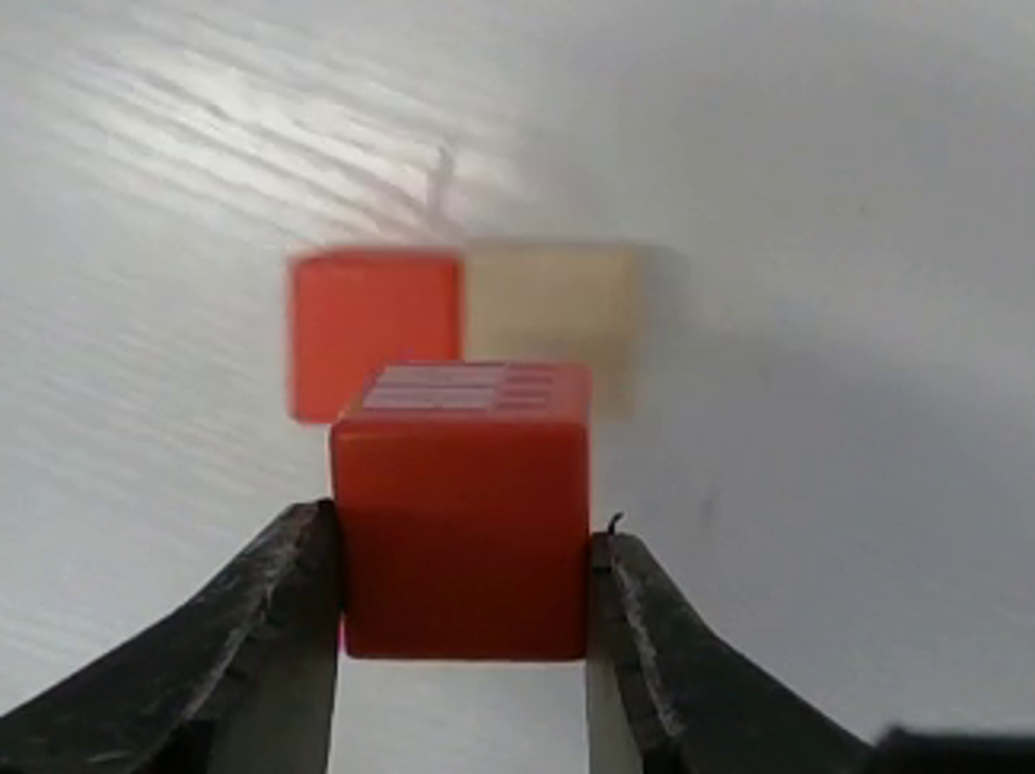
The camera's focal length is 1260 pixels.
If a waterline drawn on the image rose steadily from its bottom edge, which of the red-orange cube at x=456, y=460 or the tan cube at x=539, y=301 would it reach last? Format: JSON -> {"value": "the tan cube"}
When rendering a z-buffer whose values increase with distance from the camera, which has the larger value, the tan cube at x=539, y=301 or the red-orange cube at x=456, y=460? Format: JSON -> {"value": "the tan cube"}
If depth keying removed only the more distant of the red-orange cube at x=456, y=460 and the red-orange block at x=406, y=320, would the red-orange block at x=406, y=320 stay in the picture? Format: JSON -> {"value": "no"}
